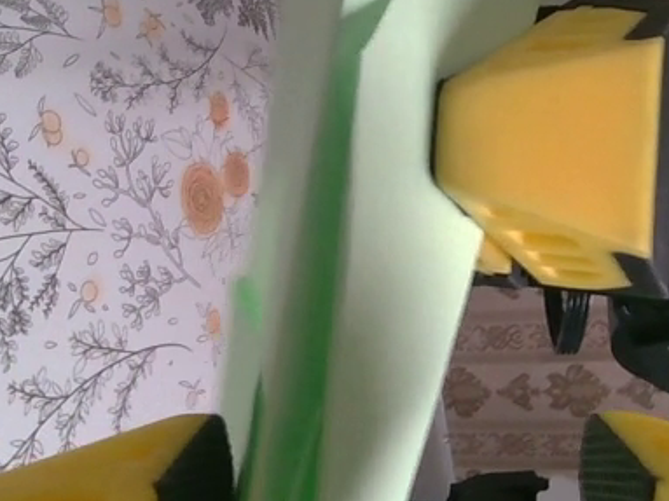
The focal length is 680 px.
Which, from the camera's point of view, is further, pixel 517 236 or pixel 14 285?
pixel 14 285

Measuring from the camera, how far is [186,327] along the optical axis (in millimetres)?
349

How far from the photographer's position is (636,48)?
94mm

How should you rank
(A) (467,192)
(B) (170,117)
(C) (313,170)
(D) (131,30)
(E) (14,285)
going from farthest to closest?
(B) (170,117) > (D) (131,30) > (E) (14,285) > (A) (467,192) > (C) (313,170)

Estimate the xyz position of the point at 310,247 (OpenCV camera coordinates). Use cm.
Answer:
(-0.3, 0.0, 7.5)

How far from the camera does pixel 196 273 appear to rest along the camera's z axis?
0.361 meters

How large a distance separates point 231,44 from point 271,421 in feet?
1.191

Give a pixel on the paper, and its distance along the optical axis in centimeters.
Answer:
[355, 210], 7.9 centimeters

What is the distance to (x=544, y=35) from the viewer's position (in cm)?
10.9

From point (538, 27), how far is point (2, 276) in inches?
8.19

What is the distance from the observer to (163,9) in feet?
1.128

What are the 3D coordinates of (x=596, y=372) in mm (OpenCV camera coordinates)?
(284, 132, 726)

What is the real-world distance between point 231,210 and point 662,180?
313 mm

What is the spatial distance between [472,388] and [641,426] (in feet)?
2.440

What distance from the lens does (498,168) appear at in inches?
3.68

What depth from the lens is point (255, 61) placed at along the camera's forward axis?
43.4 cm

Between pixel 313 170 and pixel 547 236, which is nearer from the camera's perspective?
pixel 313 170

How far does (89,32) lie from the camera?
0.967ft
